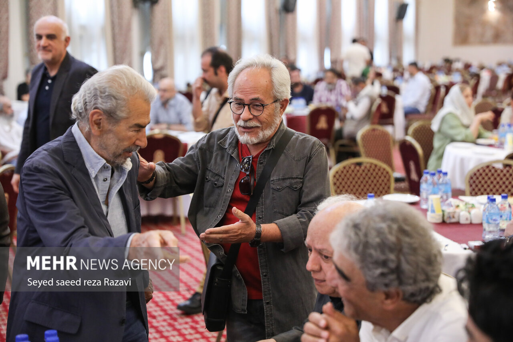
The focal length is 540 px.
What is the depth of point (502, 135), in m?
5.44
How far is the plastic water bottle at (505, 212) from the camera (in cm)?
287.3
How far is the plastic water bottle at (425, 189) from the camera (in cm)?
348.8
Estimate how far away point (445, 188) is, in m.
3.43
